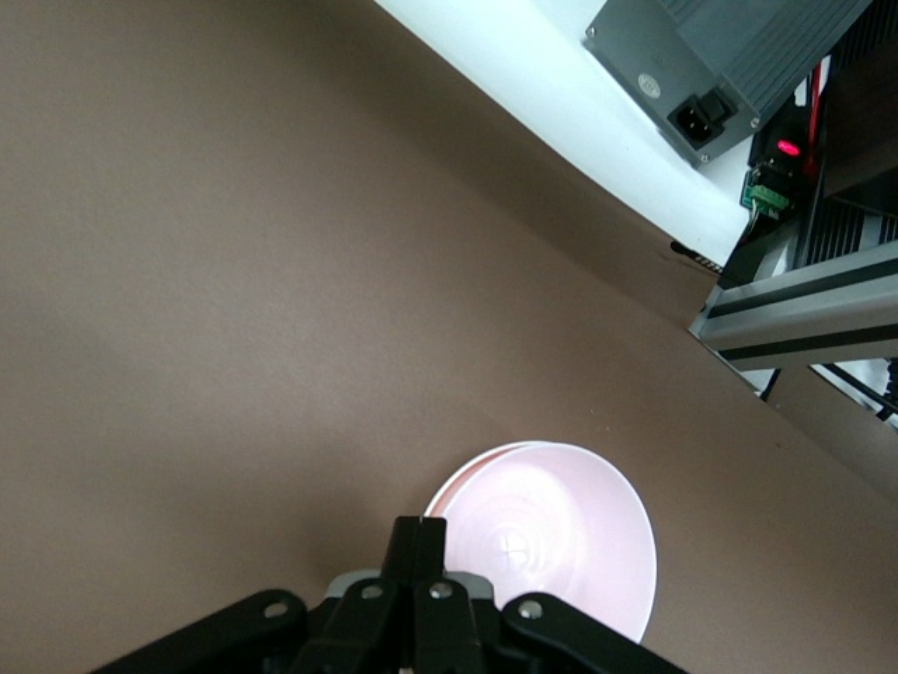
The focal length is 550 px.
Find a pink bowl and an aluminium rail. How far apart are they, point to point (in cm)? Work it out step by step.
Pink bowl: at (556, 539), depth ≈ 27.9 cm
Aluminium rail: at (814, 302), depth ≈ 25.9 cm
Difference in the image plane ≈ 17.0 cm
Depth difference = 27.9 - 25.9 = 2.0 cm
Distance = √(difference in the image plane² + depth difference²) = √(17.0² + 2.0²) = 17.1 cm
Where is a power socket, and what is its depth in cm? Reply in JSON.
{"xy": [693, 122], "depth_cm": 34.1}
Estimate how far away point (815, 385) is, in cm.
35.7
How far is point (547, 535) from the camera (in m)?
0.278
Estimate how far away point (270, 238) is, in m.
0.281
